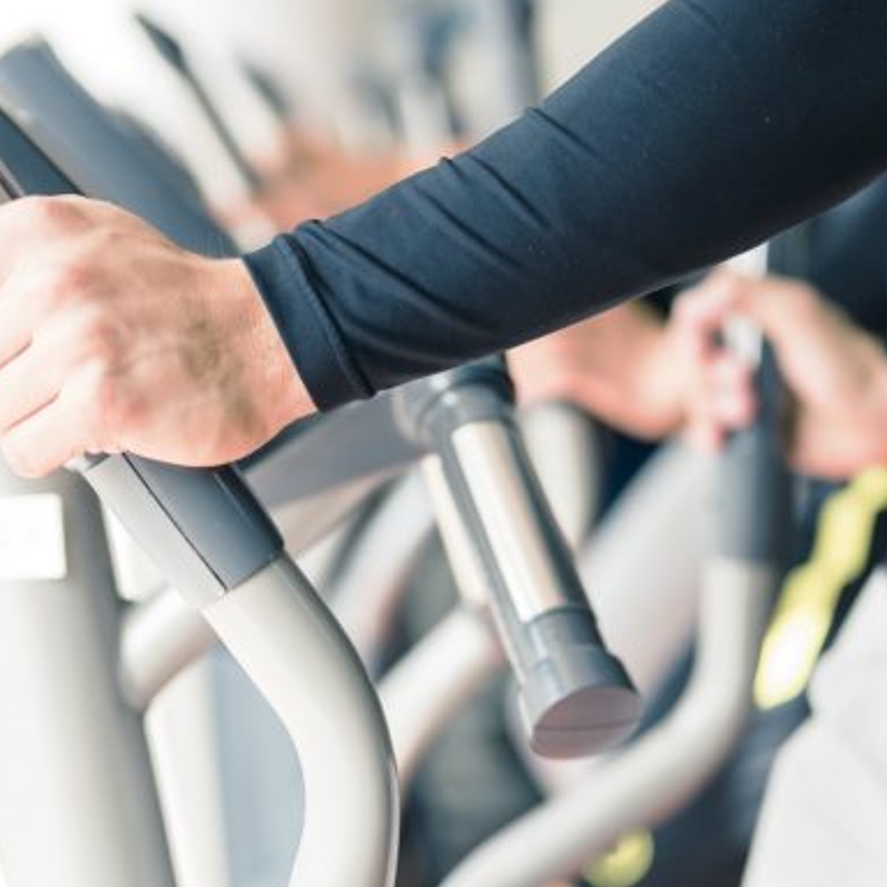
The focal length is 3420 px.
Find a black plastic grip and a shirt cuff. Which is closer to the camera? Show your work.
Black plastic grip: at (525, 564), depth ≈ 119.6 cm
Shirt cuff: at (306, 324), depth ≈ 104.5 cm
Depths: 104.5 < 119.6
Closer: shirt cuff
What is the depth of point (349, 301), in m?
1.044
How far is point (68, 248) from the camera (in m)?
1.046
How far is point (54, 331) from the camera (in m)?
1.037
